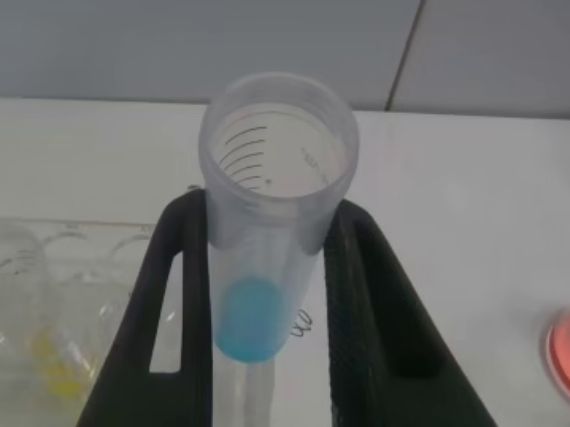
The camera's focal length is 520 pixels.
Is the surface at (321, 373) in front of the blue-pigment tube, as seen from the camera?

nope

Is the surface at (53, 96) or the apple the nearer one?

not in this picture

